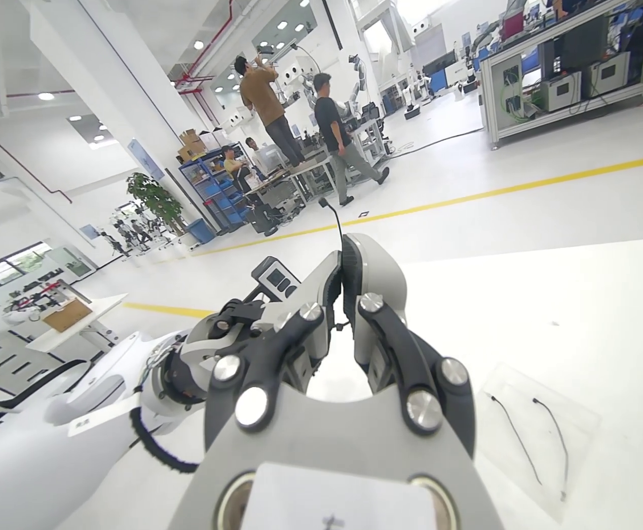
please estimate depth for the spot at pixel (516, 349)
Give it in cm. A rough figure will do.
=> 32 centimetres
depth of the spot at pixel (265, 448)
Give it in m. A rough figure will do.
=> 0.06 metres
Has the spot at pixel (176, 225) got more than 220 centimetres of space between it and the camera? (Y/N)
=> Y
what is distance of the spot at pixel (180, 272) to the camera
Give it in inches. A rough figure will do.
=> 163 inches
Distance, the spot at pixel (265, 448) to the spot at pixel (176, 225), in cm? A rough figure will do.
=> 582 centimetres
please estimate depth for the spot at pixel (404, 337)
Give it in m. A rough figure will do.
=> 0.08 metres
